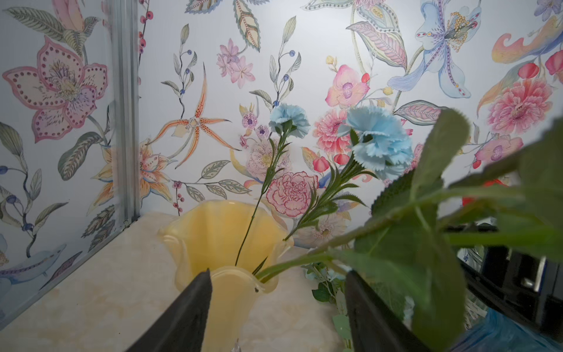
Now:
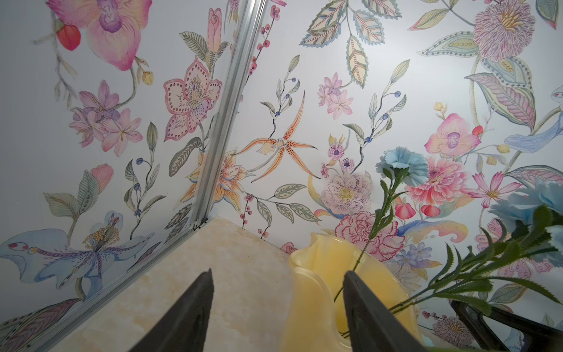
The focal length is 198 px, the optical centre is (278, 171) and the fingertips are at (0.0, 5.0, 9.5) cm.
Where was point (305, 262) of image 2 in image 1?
[182, 229]
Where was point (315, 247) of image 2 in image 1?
[198, 213]
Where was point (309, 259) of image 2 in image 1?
[188, 225]
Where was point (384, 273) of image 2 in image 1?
[271, 222]
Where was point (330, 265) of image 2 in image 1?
[226, 227]
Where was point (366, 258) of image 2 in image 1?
[259, 212]
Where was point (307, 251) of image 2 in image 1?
[182, 219]
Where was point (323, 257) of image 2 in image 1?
[217, 220]
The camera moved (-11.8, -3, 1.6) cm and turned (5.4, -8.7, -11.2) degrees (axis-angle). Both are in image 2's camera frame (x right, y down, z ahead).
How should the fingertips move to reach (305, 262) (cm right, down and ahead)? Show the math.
Same point in image 1: (182, 229)
Lens distortion: small
With the camera's turn undone = (182, 229) rotated by (-5.4, 8.7, 11.2) degrees = (204, 229)
Disparity in x = 204 − 305 = -101 px
Pixels from centre = 204 − 278 = -74 px
Depth = (focal length × move right − pixels from centre × move ahead) / disparity = (198 × (-11.8) − (-74) × 1.6) / (-101) = (-2336.4 − (-118.4)) / (-101) = -2218 / (-101) = 22.0 cm
Right of the camera ≈ 2.9 cm
Down from the camera ≈ 9.5 cm
Offset = (right, down, depth) − fingertips = (2.9, 9.5, 22.0) − (0.0, 5.0, 9.5) = (2.9, 4.5, 12.5) cm
Would closing now pinch that exact spot? no
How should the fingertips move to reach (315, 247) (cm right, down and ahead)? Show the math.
Same point in image 1: (198, 213)
Lens distortion: small
With the camera's turn undone = (198, 213) rotated by (-5.4, 8.7, 11.2) degrees = (222, 217)
Disparity in x = 222 − 315 = -93 px
Pixels from centre = 222 − 278 = -56 px
Depth = (focal length × move right − pixels from centre × move ahead) / disparity = (198 × (-11.8) − (-56) × 1.6) / (-93) = (-2336.4 − (-89.6)) / (-93) = -2246.8 / (-93) = 24.2 cm
Right of the camera ≈ 4.5 cm
Down from the camera ≈ 8.7 cm
Offset = (right, down, depth) − fingertips = (4.5, 8.7, 24.2) − (0.0, 5.0, 9.5) = (4.5, 3.7, 14.7) cm
Would closing now pinch that exact spot? no
